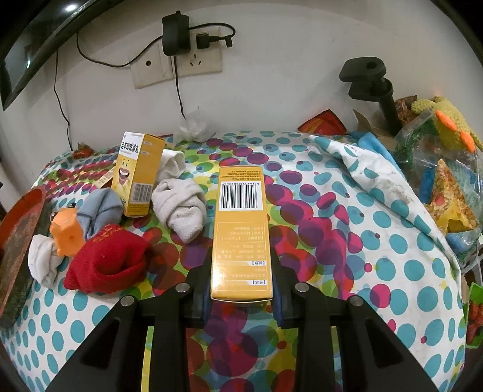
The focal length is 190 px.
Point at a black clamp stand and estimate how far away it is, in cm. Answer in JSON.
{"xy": [366, 72], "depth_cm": 16.4}
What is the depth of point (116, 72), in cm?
22.9
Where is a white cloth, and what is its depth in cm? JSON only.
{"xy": [178, 200], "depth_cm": 15.7}
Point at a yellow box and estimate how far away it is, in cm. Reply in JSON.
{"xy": [240, 266], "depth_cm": 8.7}
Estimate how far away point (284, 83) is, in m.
0.26
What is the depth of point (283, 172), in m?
0.23
